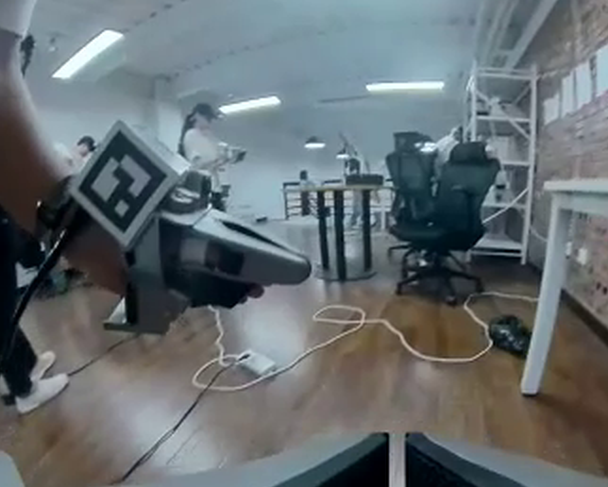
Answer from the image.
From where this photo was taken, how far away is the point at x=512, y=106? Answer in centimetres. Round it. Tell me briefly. In this image, the depth of the point at x=512, y=106 is roughly 252 cm.
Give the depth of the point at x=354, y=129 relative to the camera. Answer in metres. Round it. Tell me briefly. Seen from the camera, the point at x=354, y=129 lies at a depth of 5.27 m.
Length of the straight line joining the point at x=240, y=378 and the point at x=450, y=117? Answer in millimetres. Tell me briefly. The straight-line distance between the point at x=240, y=378 and the point at x=450, y=117 is 5567 mm.
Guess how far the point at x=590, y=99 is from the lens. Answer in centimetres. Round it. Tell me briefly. From the lens, the point at x=590, y=99 is about 110 cm away.
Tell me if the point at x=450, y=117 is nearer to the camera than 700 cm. yes
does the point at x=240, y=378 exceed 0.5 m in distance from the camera yes
